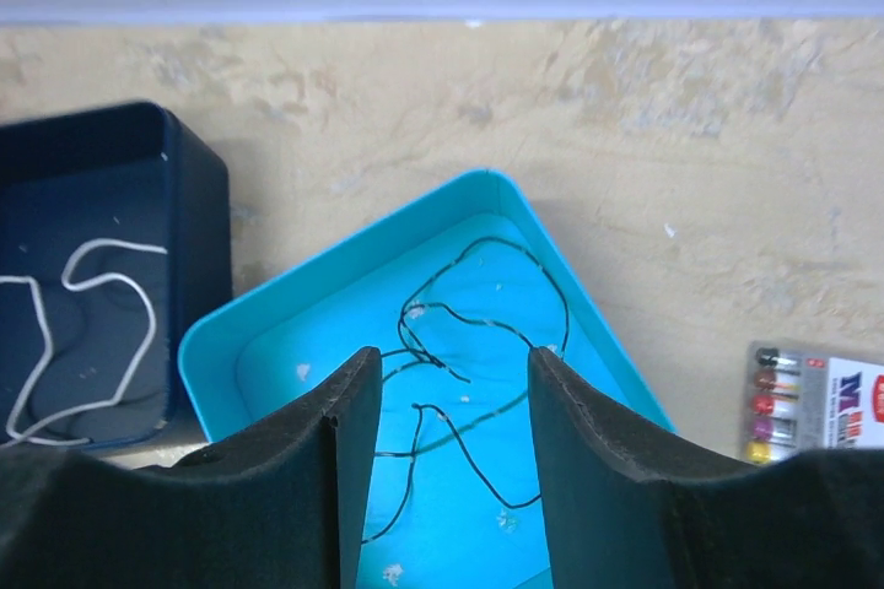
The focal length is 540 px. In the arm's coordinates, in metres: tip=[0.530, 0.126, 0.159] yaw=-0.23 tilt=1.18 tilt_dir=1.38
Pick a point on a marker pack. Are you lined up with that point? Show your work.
Marker pack: pixel (830, 398)
Going straight down, the gripper lands at: (484, 406)
Gap right in the picture ≈ 0.171 m
Gap up in the picture ≈ 0.001 m
Picture right, in the arm's axes = (cos(yaw), sin(yaw)) = (cos(-0.23), sin(-0.23)) = (0.974, -0.228)
Picture up, in the arm's axes = (-sin(yaw), cos(yaw)) = (0.228, 0.974)
Move = gap right · picture right + gap up · picture up = 0.171 · (0.974, -0.228) + 0.001 · (0.228, 0.974) = (0.167, -0.038) m
New position = tip + move = (0.530, 0.126) + (0.167, -0.038) = (0.697, 0.088) m
Length of the move = √(0.167² + (-0.038)²) = 0.171 m
Lined up (within 0.02 m)? 0.171 ≥ 0.02, so no
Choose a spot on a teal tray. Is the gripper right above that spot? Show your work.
Teal tray: pixel (267, 346)
Going straight down, the gripper lands at: (484, 406)
Gap right in the picture ≈ -0.124 m
Gap up in the picture ≈ 0.035 m
Picture right, in the arm's axes = (cos(yaw), sin(yaw)) = (cos(-0.23), sin(-0.23)) = (0.974, -0.228)
Picture up, in the arm's axes = (-sin(yaw), cos(yaw)) = (0.228, 0.974)
Move = gap right · picture right + gap up · picture up = -0.124 · (0.974, -0.228) + 0.035 · (0.228, 0.974) = (-0.113, 0.062) m
New position = tip + move = (0.530, 0.126) + (-0.113, 0.062) = (0.417, 0.188) m
Length of the move = √((-0.113)² + 0.062²) = 0.129 m
Lined up (within 0.02 m)? 0.129 ≥ 0.02, so no
